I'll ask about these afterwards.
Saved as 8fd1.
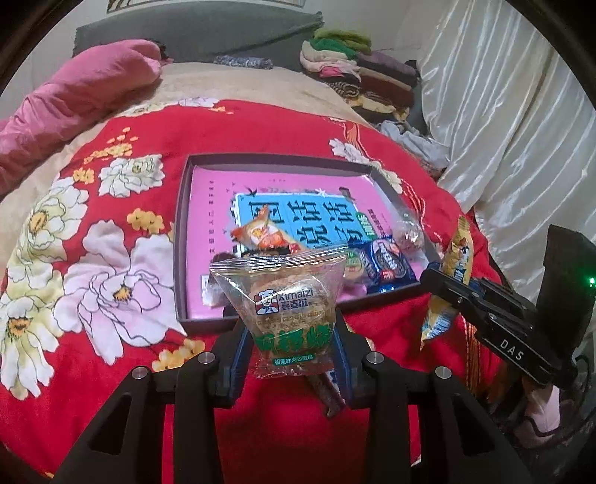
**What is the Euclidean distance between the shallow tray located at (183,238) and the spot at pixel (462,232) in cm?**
roughly 24.7 centimeters

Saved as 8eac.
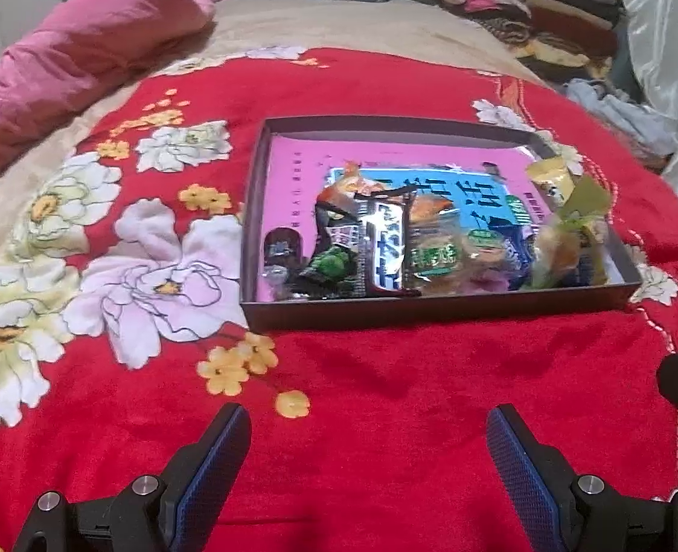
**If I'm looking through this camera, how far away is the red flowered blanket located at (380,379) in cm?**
roughly 20.1 centimeters

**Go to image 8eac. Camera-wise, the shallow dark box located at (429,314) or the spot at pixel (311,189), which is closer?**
the shallow dark box located at (429,314)

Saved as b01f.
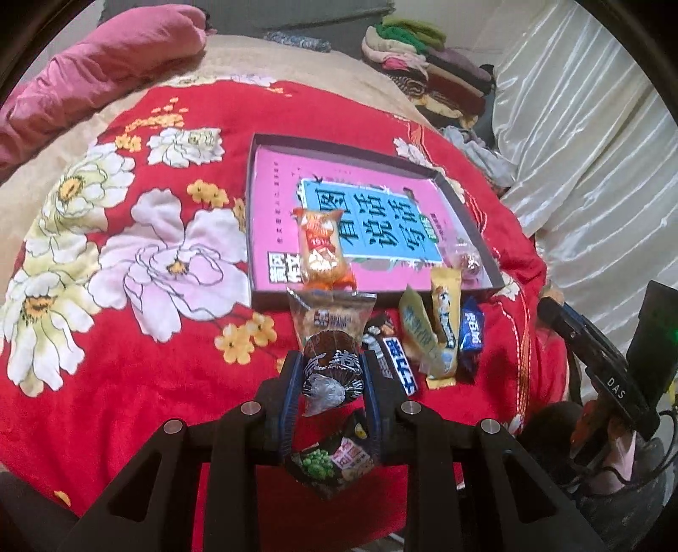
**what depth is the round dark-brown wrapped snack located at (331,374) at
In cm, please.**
roughly 10.3 centimeters

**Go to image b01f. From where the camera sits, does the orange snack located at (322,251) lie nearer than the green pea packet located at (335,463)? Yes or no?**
no

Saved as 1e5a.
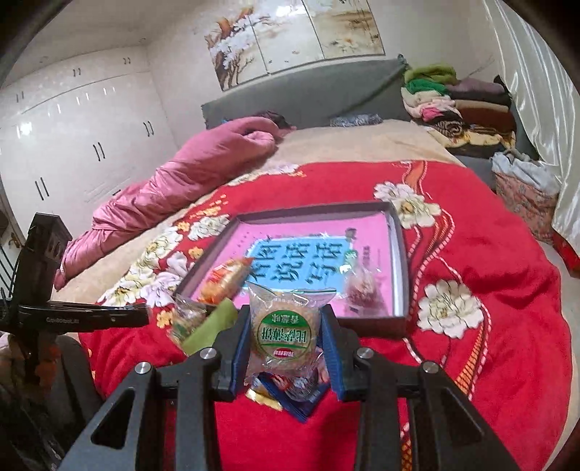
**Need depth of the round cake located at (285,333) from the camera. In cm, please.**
roughly 10.3 centimeters

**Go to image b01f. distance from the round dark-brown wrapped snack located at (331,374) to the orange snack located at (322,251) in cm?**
roughly 12.5 centimeters

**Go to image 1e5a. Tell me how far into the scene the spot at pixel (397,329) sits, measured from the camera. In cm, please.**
roughly 18.3 centimeters

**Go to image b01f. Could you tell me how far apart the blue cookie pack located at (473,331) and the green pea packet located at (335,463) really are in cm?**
roughly 16.8 centimeters

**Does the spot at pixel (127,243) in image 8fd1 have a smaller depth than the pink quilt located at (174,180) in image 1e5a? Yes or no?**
yes

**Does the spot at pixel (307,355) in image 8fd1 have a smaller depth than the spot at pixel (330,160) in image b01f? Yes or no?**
yes

